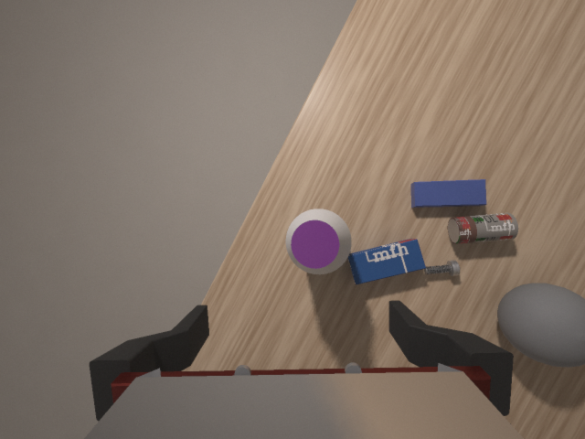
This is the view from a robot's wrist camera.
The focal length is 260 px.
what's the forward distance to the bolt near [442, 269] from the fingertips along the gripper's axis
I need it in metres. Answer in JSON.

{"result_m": 0.128}

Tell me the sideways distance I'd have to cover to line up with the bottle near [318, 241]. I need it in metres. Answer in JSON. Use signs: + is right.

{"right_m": 0.013}

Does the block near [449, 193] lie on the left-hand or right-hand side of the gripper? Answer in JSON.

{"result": "right"}

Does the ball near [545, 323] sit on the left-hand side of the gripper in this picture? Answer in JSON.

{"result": false}

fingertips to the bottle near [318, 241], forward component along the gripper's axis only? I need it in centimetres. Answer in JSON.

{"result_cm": 3.2}

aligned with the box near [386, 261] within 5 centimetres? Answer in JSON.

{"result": false}

